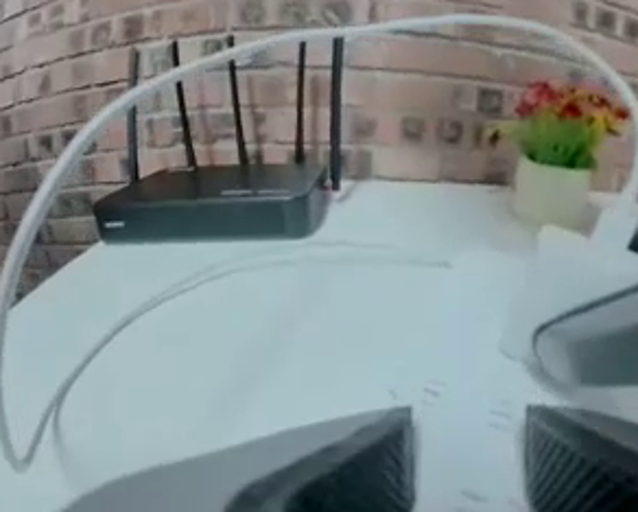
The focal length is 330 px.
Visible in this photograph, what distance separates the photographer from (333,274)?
10.72 inches

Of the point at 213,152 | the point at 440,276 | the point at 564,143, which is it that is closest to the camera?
the point at 440,276

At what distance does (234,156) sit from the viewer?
56.1cm

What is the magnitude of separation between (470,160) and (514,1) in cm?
27.1

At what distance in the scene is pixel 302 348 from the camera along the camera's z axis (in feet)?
0.64

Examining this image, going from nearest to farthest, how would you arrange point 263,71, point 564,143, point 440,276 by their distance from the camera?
point 440,276 < point 564,143 < point 263,71

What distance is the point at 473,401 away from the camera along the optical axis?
0.13 meters

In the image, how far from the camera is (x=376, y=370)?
17.2 cm

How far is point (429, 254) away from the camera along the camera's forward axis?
0.29 meters

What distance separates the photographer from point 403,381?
0.16m

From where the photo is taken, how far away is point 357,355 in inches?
7.32

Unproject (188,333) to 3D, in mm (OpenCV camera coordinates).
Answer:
(-85, 48, 220)

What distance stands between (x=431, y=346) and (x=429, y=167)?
0.40m

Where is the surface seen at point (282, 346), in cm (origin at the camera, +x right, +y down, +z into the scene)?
(-2.3, 5.3, 20.0)

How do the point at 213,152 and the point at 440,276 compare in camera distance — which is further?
the point at 213,152

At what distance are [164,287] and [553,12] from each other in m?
0.62

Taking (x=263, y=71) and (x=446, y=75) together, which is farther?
(x=263, y=71)

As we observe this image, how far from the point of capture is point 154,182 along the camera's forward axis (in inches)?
16.25

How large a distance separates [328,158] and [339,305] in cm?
35.5

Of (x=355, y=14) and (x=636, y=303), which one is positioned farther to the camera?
(x=355, y=14)

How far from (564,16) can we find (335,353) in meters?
0.59

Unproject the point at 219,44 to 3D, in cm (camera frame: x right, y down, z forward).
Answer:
(-17.4, -31.9, 48.8)

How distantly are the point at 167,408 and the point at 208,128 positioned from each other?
0.48 meters
